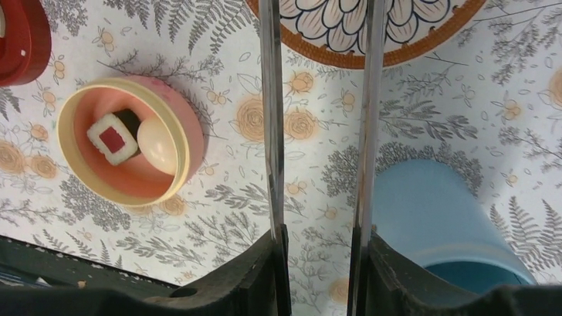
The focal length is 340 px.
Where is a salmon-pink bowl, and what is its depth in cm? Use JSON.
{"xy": [132, 185], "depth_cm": 32.5}
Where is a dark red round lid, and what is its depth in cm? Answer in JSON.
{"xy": [20, 23], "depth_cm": 28.6}
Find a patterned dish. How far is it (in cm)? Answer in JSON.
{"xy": [323, 23], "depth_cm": 26.5}
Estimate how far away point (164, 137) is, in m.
0.288
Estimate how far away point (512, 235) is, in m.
0.343
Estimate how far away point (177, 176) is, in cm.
29.5
